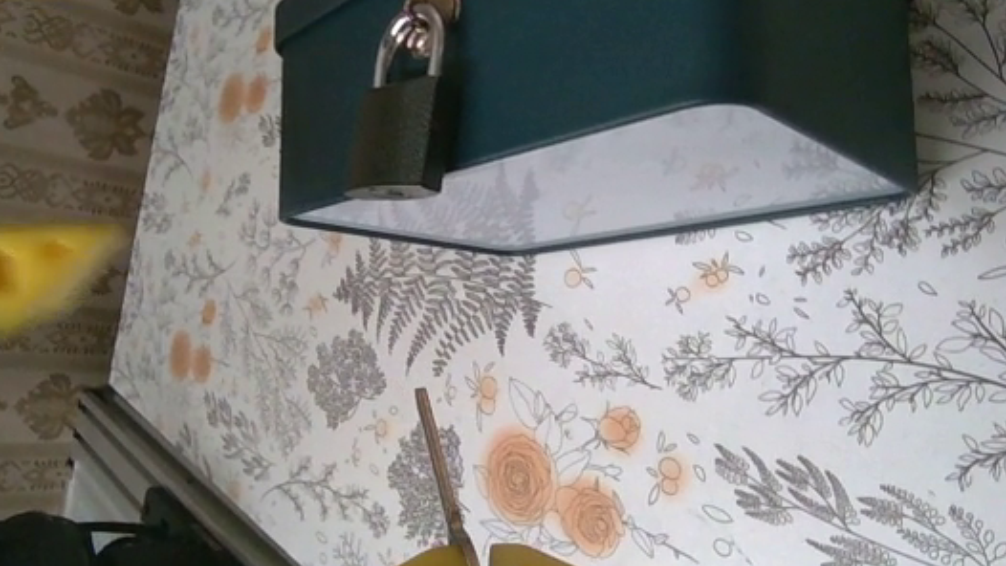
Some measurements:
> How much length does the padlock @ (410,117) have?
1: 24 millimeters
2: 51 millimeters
2
